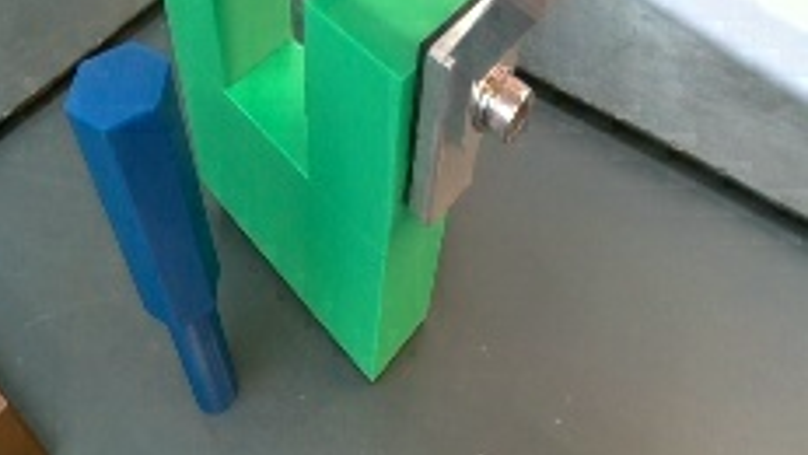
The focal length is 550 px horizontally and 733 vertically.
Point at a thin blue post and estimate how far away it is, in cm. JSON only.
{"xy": [124, 110], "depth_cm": 11.1}
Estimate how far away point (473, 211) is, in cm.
23.0
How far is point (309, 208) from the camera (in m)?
0.181
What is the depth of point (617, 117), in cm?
24.2
